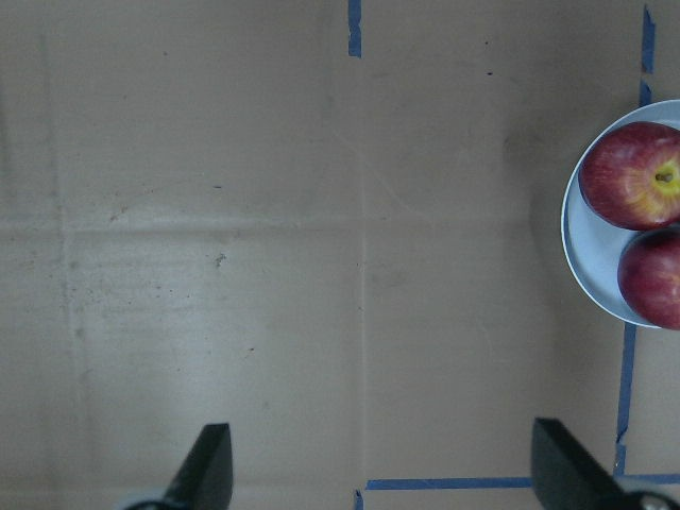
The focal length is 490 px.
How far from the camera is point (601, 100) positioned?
1.301 ft

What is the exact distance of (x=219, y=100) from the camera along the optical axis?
1.297 ft

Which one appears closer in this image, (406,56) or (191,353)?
(406,56)

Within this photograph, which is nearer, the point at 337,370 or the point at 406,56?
the point at 406,56

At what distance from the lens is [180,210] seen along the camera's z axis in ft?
1.34

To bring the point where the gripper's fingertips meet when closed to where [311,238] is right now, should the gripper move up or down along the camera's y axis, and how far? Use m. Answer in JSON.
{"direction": "up", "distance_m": 0.071}

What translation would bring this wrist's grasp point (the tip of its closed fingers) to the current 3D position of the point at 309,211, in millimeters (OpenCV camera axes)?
(-41, -93, 248)

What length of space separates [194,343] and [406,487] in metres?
0.23

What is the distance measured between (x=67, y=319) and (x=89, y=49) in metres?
0.22

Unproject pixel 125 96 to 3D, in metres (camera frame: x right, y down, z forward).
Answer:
(-0.177, -0.125, 0.394)

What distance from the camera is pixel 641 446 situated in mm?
439

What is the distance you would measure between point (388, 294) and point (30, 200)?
308 mm

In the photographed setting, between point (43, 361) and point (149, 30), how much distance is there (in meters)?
0.29

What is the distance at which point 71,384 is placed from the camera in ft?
1.40

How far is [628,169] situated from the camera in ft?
1.11

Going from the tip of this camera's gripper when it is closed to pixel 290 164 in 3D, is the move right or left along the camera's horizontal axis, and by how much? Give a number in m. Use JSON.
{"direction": "left", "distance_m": 0.057}

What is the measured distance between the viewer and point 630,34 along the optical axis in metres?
0.39

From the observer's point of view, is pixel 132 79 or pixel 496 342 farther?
pixel 496 342

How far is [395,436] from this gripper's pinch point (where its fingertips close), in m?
0.30

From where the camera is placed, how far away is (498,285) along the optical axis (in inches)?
16.43

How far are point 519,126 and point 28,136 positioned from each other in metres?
0.40

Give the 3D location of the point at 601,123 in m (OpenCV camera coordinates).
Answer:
(0.208, -0.104, 0.399)

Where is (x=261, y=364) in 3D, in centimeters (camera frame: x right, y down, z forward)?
(-7.3, 9.8, 42.6)

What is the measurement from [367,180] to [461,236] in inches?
3.63

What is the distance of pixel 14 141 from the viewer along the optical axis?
0.40 m
